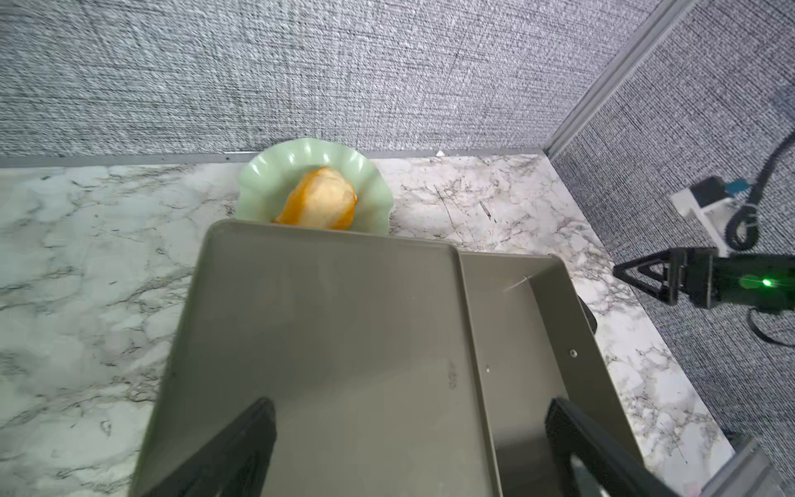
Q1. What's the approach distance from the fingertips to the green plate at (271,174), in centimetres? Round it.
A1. 37

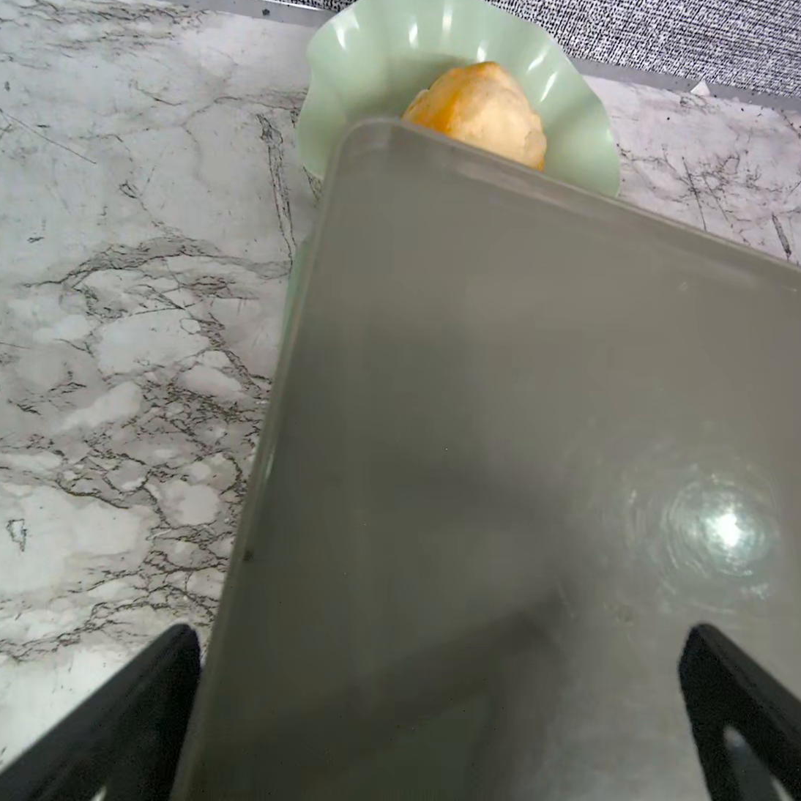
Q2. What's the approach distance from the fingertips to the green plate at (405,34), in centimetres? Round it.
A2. 34

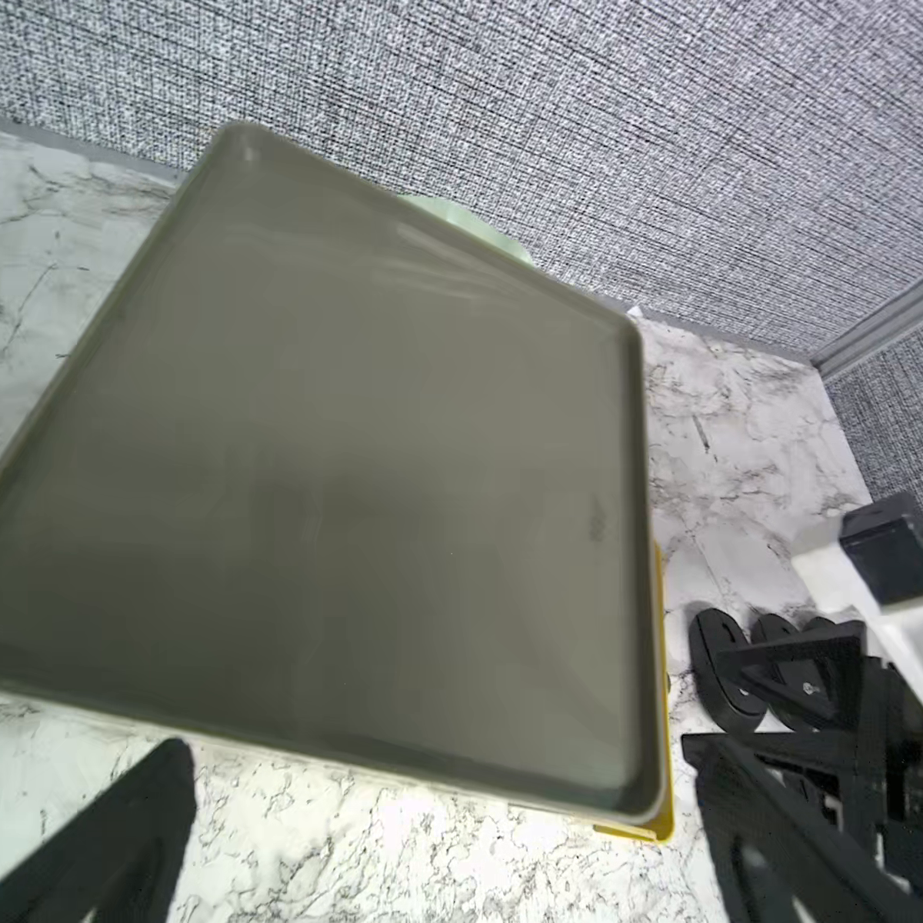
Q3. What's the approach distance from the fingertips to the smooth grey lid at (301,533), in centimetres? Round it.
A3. 7

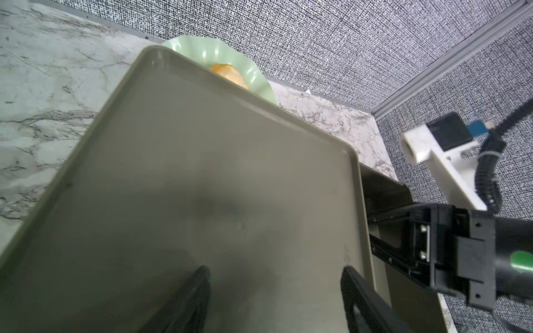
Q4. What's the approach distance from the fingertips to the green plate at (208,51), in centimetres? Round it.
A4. 36

